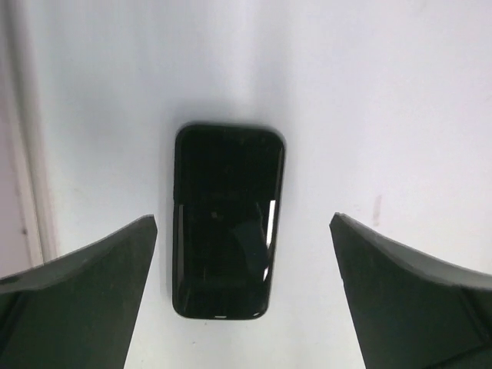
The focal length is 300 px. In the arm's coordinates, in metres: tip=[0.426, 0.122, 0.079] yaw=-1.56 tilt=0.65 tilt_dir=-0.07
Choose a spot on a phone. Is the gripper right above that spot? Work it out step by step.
Phone: at (227, 165)
Going straight down, the gripper lands at: (240, 193)
Offset right in the picture: about -0.009 m
Offset up in the picture: about 0.019 m
Picture right, in the arm's axes = (cos(yaw), sin(yaw)) = (cos(-1.56), sin(-1.56)) = (0.011, -1.000)
Picture up, in the arm's axes = (-sin(yaw), cos(yaw)) = (1.000, 0.011)
Move = offset right * picture right + offset up * picture up = -0.009 * (0.011, -1.000) + 0.019 * (1.000, 0.011) = (0.019, 0.009) m
Goal = tip + move = (0.426, 0.122) + (0.019, 0.009) = (0.445, 0.131) m
Distance to move = sqrt(0.019^2 + 0.009^2) = 0.021 m
Lined up (within 0.02 m)? 0.021 >= 0.02, so no
